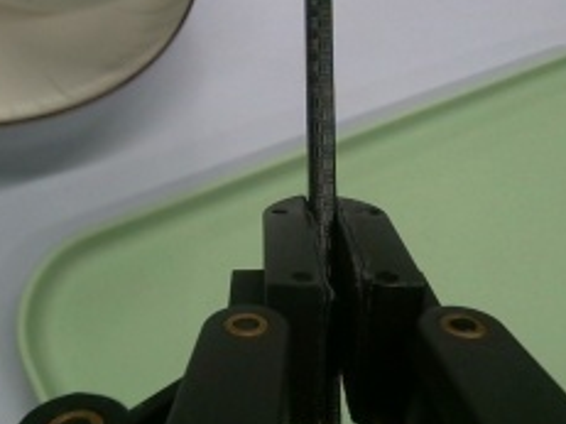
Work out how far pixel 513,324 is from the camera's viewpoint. About 251mm
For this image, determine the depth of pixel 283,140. About 240mm
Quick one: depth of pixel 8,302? About 176mm
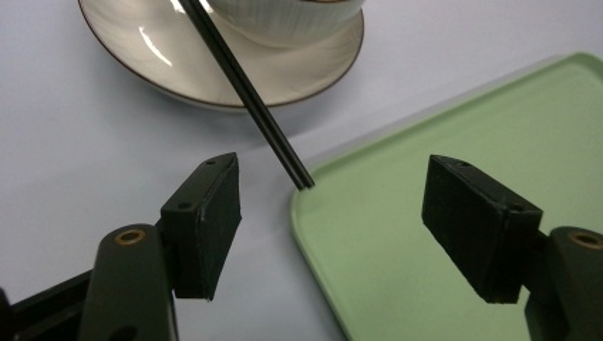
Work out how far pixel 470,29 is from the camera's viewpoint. About 308mm
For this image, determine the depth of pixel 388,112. About 237mm
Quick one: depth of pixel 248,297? About 163mm
